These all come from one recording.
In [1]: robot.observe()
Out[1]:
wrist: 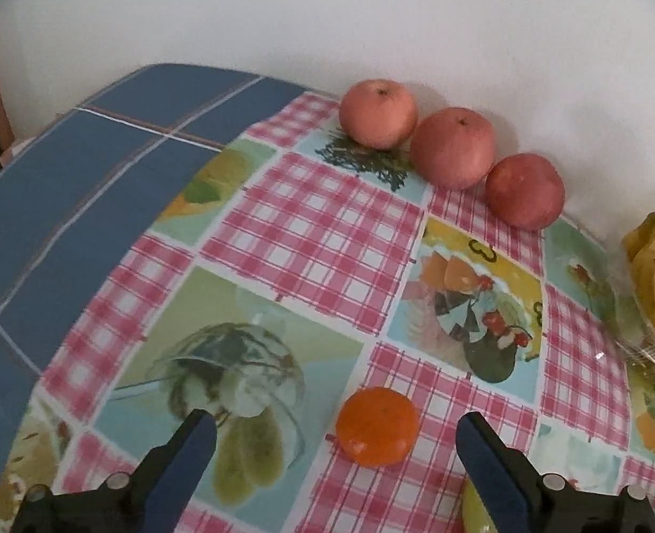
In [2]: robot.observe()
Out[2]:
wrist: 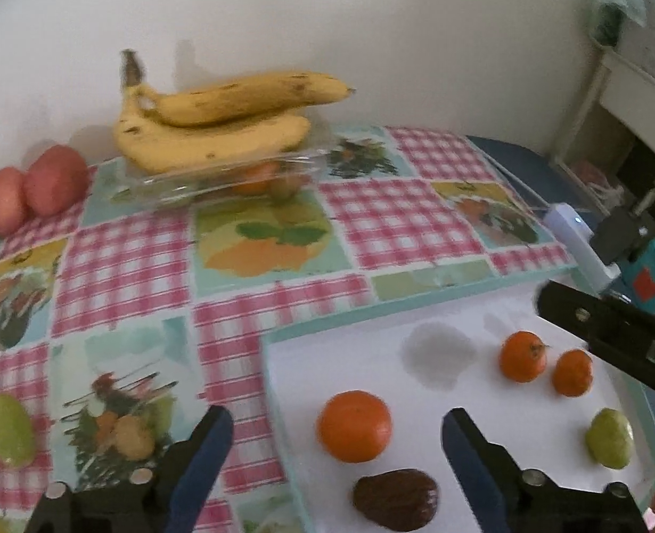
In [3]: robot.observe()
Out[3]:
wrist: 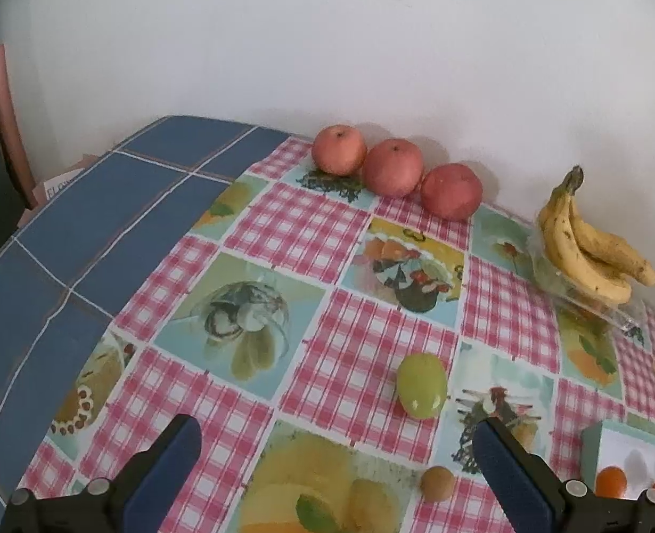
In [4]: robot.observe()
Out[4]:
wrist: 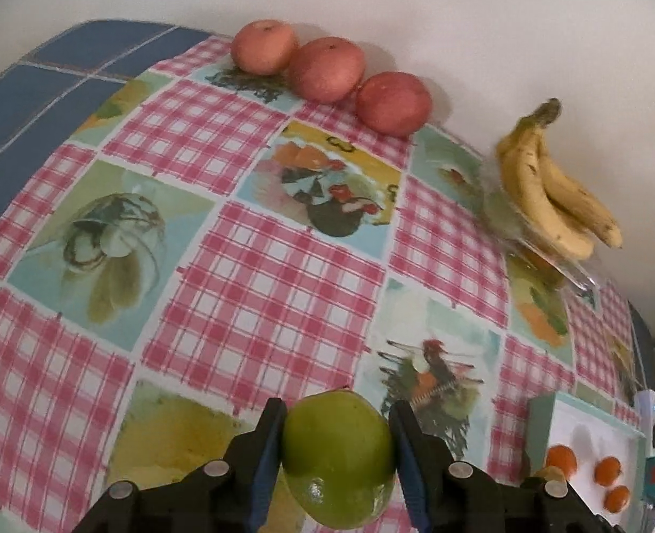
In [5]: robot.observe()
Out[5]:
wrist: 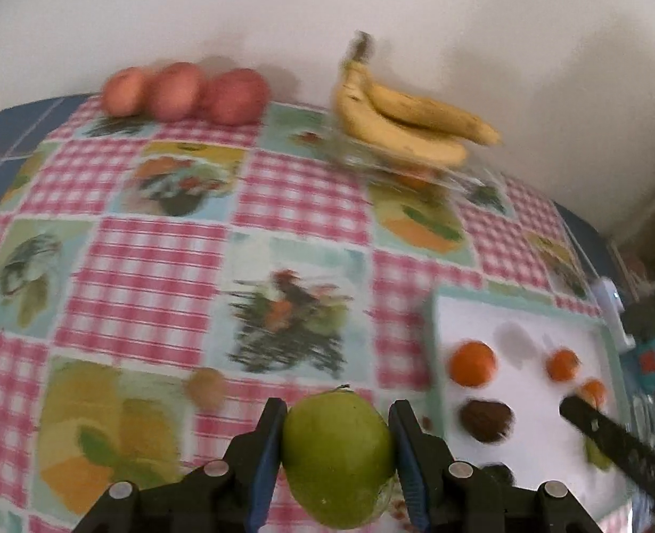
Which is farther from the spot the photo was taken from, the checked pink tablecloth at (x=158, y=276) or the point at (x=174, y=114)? The point at (x=174, y=114)
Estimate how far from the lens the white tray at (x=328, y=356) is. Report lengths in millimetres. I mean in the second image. Approx. 195 mm
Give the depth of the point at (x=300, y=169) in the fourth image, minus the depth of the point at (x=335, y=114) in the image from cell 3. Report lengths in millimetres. -206 mm
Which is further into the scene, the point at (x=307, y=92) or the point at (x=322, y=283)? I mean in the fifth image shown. The point at (x=307, y=92)
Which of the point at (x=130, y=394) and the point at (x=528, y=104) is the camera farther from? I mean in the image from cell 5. The point at (x=528, y=104)
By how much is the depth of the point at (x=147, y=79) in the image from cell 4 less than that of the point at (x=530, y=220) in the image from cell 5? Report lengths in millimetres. 175 mm
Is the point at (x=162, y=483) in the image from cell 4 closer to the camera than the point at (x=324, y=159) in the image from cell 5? Yes
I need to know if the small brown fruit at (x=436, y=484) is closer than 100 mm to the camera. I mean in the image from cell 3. No
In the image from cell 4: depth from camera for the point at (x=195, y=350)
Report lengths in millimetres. Approx. 167 mm
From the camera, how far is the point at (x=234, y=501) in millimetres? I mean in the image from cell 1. Approx. 121 mm
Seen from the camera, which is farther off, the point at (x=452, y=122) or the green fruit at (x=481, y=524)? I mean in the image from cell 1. The point at (x=452, y=122)
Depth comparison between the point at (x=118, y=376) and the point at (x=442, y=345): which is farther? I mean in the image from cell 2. The point at (x=442, y=345)
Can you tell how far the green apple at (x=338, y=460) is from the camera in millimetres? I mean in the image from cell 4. Approx. 81 mm
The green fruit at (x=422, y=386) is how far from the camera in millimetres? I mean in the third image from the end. Approx. 211 mm
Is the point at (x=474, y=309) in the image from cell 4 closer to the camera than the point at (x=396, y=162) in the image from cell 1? Yes
